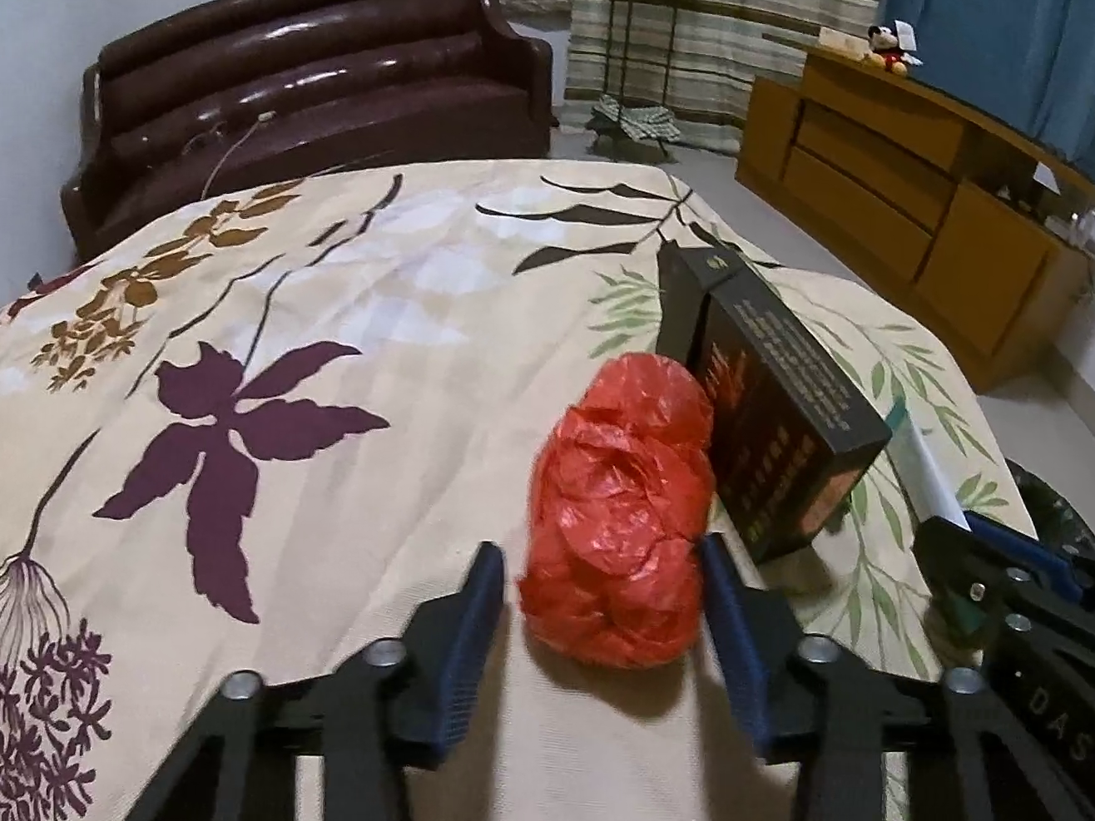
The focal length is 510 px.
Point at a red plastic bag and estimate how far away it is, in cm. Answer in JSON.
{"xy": [621, 518], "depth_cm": 10.6}
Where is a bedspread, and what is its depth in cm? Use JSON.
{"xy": [276, 268], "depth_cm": 22.4}
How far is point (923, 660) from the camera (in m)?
0.118
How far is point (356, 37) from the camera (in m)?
1.466
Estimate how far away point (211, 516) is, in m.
0.130
